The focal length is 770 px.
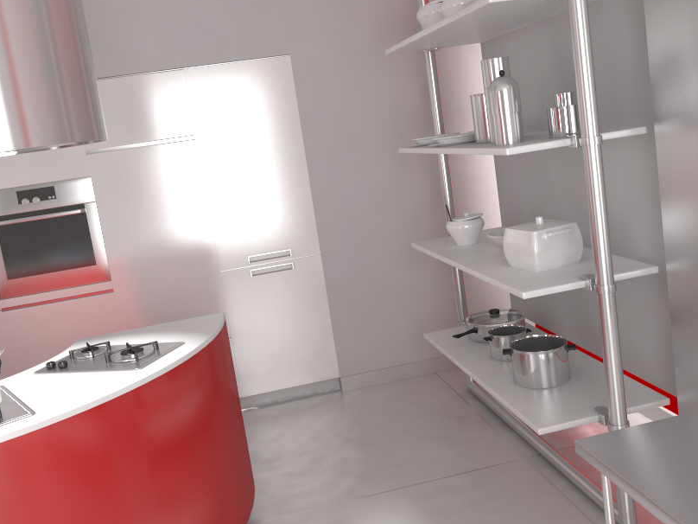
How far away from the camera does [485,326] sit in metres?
3.85

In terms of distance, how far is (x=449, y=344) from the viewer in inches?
155

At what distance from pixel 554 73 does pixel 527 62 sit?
28cm

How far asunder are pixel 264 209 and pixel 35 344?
58.3 inches

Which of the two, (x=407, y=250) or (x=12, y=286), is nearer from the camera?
(x=12, y=286)

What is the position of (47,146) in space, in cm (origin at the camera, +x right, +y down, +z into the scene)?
(-97, -37, 249)

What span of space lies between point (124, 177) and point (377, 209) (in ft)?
4.81

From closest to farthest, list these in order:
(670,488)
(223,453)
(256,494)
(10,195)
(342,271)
(670,488), (223,453), (256,494), (10,195), (342,271)

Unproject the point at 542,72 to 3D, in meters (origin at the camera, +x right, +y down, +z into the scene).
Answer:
(0.90, -0.88, 3.50)

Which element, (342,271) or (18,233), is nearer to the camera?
(18,233)

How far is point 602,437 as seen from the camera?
203 cm

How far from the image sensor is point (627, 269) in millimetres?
2795

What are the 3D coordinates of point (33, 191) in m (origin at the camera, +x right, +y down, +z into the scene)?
(-1.72, -0.39, 4.22)

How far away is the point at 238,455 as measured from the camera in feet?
10.2

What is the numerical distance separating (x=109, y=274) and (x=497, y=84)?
2.57 m

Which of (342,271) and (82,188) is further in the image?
(342,271)

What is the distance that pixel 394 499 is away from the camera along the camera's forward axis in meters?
3.29

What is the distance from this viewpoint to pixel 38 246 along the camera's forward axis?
4.27 metres

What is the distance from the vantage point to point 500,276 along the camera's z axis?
2994 millimetres

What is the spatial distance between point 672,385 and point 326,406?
214 centimetres

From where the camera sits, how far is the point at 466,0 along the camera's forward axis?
3.32 m

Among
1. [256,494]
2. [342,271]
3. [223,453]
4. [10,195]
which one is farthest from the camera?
[342,271]

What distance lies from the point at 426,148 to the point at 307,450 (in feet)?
5.38
